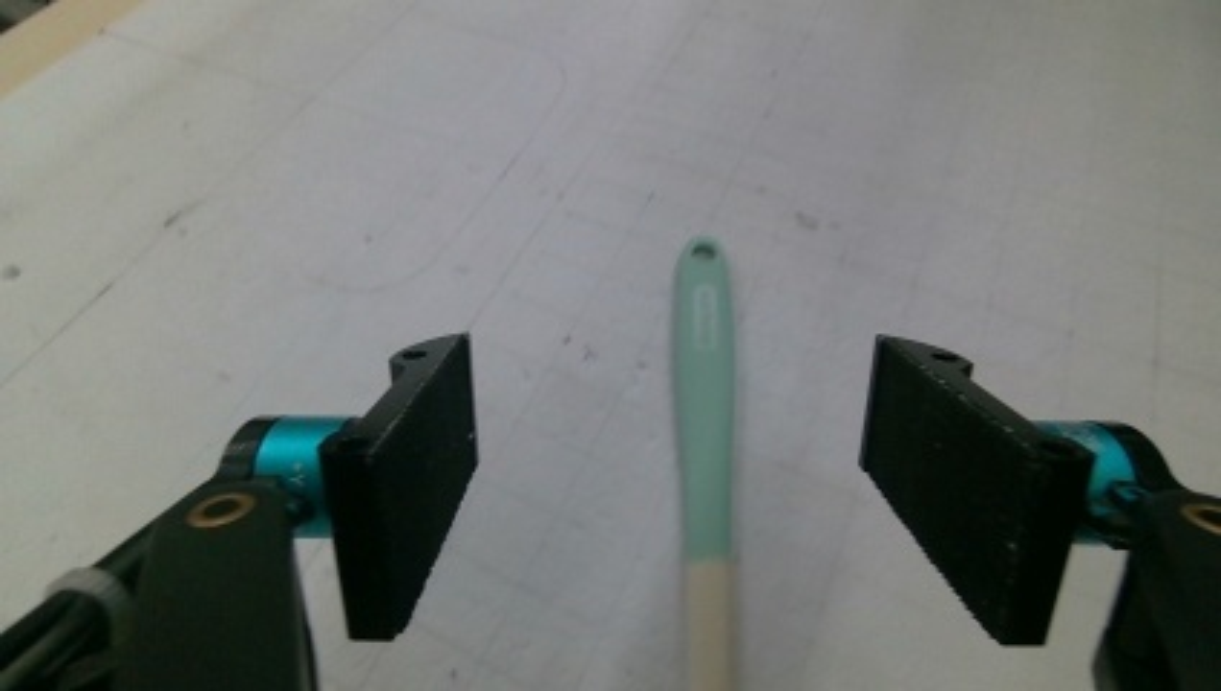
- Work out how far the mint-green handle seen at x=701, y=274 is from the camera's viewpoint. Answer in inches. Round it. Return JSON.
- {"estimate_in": 8}
